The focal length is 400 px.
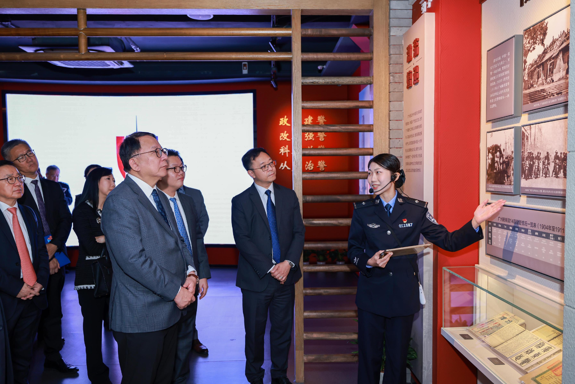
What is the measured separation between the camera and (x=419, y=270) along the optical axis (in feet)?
10.5

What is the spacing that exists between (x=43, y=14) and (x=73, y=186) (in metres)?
3.62

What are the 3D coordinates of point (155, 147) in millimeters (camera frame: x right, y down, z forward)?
(-773, -259, 2387)

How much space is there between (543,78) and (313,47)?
5618mm

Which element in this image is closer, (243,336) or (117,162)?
(243,336)

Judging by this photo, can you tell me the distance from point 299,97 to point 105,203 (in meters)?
1.92

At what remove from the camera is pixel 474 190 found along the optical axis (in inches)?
116

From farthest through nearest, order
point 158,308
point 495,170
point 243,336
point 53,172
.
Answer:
point 53,172 → point 243,336 → point 495,170 → point 158,308

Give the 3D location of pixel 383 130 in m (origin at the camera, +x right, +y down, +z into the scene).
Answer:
(0.84, -0.54, 3.55)

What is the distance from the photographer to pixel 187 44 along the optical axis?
7.36m

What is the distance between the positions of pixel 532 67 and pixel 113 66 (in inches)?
247

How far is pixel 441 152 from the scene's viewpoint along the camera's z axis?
2927 millimetres

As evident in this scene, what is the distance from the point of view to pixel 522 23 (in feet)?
7.89

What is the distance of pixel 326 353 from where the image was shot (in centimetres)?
410

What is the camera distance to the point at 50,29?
139 inches

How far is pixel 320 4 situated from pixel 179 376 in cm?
333

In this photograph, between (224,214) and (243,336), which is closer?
(243,336)

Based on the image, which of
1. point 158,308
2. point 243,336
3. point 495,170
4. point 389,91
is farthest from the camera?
point 243,336

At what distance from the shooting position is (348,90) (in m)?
8.21

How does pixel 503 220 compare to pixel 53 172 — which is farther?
pixel 53 172

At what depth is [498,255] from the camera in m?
2.65

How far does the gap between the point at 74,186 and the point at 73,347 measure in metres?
4.33

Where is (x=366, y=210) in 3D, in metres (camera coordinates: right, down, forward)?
(0.56, 0.13, 2.83)
